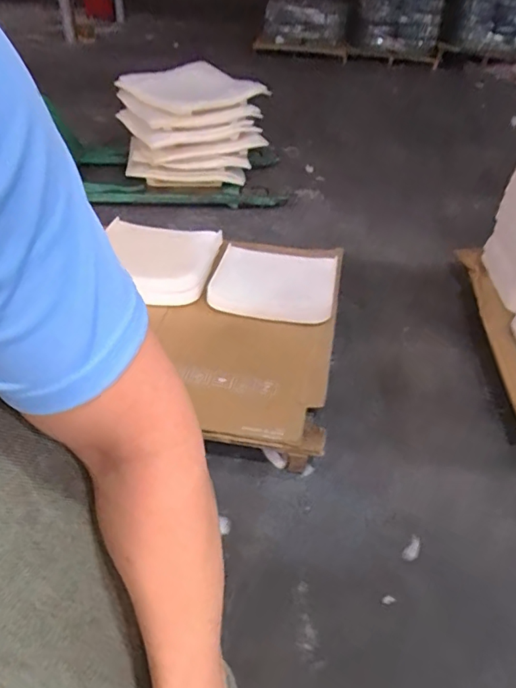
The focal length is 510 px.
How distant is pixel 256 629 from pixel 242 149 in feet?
7.65

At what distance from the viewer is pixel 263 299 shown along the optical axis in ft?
6.09

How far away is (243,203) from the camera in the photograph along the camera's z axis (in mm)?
2811

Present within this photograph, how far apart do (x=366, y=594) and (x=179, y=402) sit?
1.12 m

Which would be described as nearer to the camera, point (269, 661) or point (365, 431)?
point (269, 661)

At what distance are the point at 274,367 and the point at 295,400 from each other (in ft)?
0.56

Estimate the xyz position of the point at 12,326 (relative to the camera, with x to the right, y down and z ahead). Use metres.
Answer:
(-0.122, -0.009, 0.252)

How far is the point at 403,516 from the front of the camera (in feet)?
4.74

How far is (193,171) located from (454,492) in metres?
2.07

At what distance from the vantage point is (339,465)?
1600 millimetres

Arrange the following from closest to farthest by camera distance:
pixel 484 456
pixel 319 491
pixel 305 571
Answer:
pixel 305 571 → pixel 319 491 → pixel 484 456

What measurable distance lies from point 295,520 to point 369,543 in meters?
0.20

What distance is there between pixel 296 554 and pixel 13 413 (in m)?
1.14

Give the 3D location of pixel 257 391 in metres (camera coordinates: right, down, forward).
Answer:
(-0.001, 0.150, 1.600)

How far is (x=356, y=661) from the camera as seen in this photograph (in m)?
1.12

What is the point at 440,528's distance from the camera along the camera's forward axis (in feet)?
4.60

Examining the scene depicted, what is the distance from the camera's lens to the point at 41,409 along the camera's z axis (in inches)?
11.04

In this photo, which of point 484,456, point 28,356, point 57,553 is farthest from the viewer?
point 484,456

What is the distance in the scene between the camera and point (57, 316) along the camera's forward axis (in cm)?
26.0

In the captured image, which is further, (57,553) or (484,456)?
(484,456)

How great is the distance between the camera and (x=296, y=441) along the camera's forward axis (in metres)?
1.44

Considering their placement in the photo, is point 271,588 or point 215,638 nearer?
point 215,638

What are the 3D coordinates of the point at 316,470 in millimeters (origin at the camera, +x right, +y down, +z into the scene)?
(173, 374, 1502)
